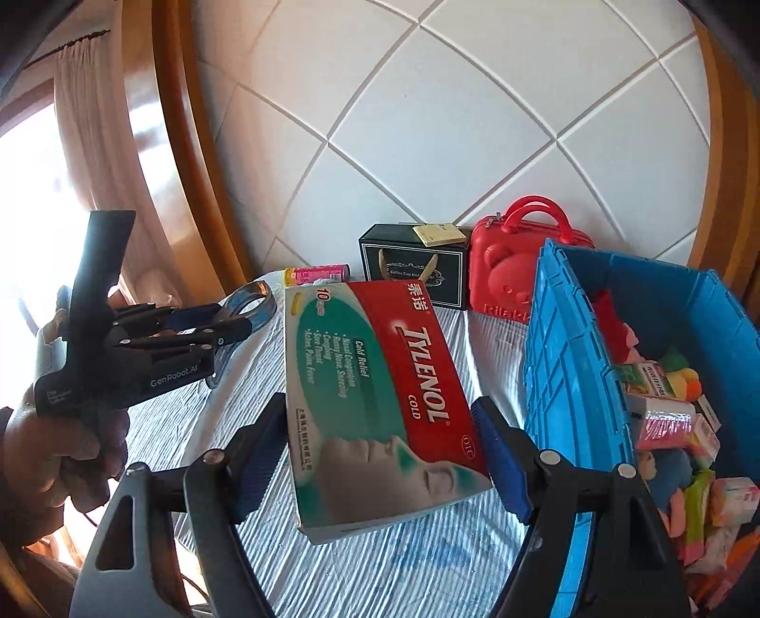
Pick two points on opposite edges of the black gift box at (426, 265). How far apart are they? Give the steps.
Actual span ≈ 28.2 cm
Edges: (359, 248), (466, 276)
Apparent span = √((466 − 359)² + (276 − 248)²) = 111 px
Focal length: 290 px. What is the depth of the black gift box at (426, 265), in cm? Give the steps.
Depth = focal length × actual span ÷ apparent span = 290 × 28.2 ÷ 111 = 73.7 cm
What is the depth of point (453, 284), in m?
0.705
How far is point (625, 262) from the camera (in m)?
0.338
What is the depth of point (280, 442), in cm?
9.6
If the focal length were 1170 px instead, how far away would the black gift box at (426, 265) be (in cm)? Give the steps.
Depth = focal length × actual span ÷ apparent span = 1170 × 28.2 ÷ 111 = 297.2 cm
